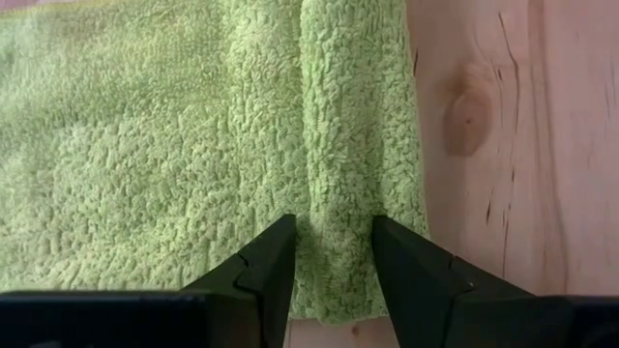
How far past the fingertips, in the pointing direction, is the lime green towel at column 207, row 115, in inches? 1.0 inches.
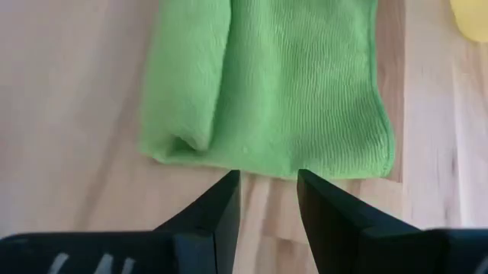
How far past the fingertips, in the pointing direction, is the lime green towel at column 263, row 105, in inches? 2.3 inches.
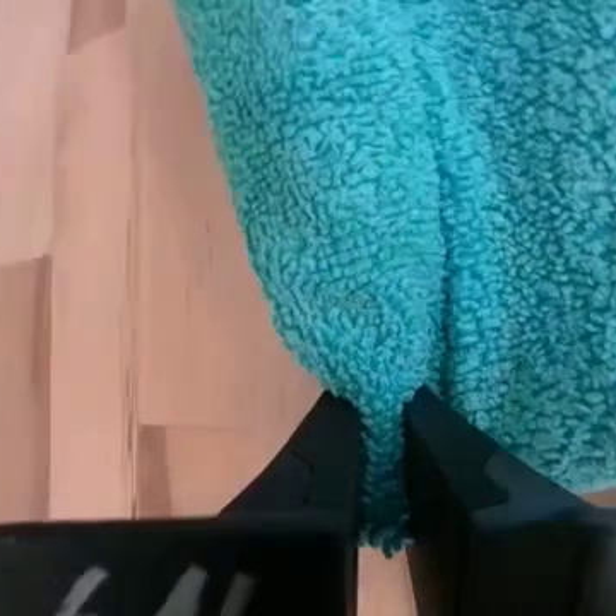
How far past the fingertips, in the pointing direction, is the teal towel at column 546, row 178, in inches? 0.5 inches.
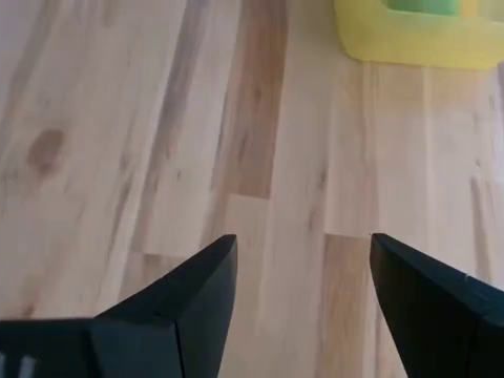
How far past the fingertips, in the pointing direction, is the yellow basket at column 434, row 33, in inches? 9.0 inches.
